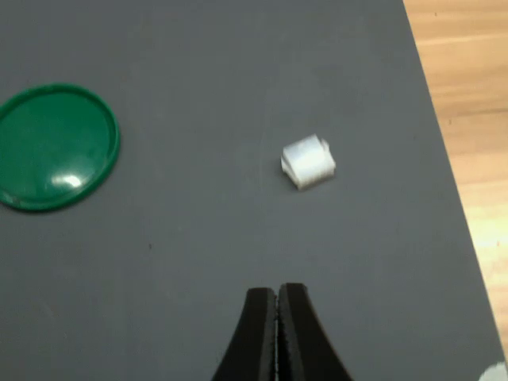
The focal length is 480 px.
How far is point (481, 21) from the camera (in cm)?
34.6
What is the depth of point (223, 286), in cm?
27.2
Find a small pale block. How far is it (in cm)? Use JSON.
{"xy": [309, 163], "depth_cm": 29.0}
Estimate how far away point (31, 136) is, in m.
0.311
